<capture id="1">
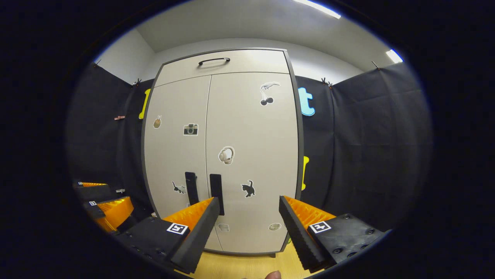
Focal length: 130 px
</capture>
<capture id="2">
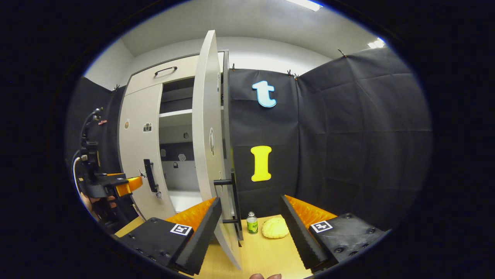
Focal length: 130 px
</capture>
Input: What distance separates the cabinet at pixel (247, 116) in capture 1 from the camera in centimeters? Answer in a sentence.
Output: The distance from the camera to the cabinet at pixel (247, 116) in capture 1 is 32.7 centimeters.
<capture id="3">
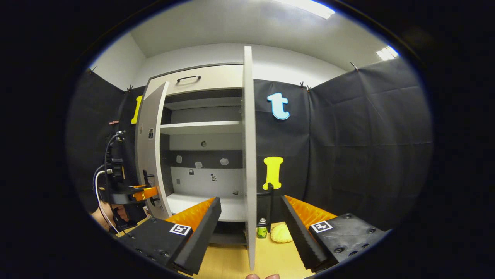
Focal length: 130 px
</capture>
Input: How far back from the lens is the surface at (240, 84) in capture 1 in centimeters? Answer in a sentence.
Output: From the lens, the surface at (240, 84) in capture 1 is about 33.4 centimeters away.
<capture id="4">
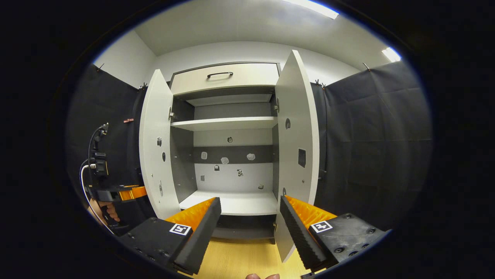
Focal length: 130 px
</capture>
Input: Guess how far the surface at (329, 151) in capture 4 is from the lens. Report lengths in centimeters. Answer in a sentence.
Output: The photo places the surface at (329, 151) in capture 4 at a depth of 91.0 centimeters.
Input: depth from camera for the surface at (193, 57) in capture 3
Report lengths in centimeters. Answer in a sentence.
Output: The z-distance from the camera to the surface at (193, 57) in capture 3 is 92.4 centimeters.
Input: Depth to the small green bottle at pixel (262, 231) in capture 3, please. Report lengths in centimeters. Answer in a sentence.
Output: The camera is separated from the small green bottle at pixel (262, 231) in capture 3 by 42.7 centimeters.
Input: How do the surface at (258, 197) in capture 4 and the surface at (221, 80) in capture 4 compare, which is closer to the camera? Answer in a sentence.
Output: From the camera's viewpoint, the closer of the surface at (258, 197) in capture 4 and the surface at (221, 80) in capture 4 is the surface at (221, 80) in capture 4.
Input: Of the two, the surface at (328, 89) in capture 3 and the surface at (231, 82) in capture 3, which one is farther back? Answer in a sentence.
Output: When the surface at (328, 89) in capture 3 and the surface at (231, 82) in capture 3 are compared by camera distance, the farther is the surface at (328, 89) in capture 3.
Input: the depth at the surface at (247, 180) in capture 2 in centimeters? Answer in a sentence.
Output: The distance between the camera and the surface at (247, 180) in capture 2 comes out to 77.4 centimeters.
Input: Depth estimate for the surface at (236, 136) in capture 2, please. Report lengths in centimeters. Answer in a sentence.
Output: The surface at (236, 136) in capture 2 has a depth from the camera of 76.6 centimeters.
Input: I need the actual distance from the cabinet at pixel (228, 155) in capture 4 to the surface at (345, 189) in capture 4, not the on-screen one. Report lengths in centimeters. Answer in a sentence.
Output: The straight-line distance between the cabinet at pixel (228, 155) in capture 4 and the surface at (345, 189) in capture 4 is 93.6 centimeters.
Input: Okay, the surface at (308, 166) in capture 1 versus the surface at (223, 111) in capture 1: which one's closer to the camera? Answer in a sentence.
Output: Checking the surface at (308, 166) in capture 1 against the surface at (223, 111) in capture 1, the one with less depth is the surface at (223, 111) in capture 1.
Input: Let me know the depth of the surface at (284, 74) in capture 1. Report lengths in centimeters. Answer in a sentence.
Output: Relative to the camera, the surface at (284, 74) in capture 1 sits at a depth of 33.2 centimeters.
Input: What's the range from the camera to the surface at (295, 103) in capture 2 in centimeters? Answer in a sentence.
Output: The surface at (295, 103) in capture 2 appears at a camera distance of 94.6 centimeters.
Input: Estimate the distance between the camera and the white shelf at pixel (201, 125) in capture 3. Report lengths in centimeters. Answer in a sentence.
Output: The range from the camera to the white shelf at pixel (201, 125) in capture 3 is 43.3 centimeters.
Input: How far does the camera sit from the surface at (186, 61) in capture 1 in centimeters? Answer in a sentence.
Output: The surface at (186, 61) in capture 1 appears at a camera distance of 35.3 centimeters.
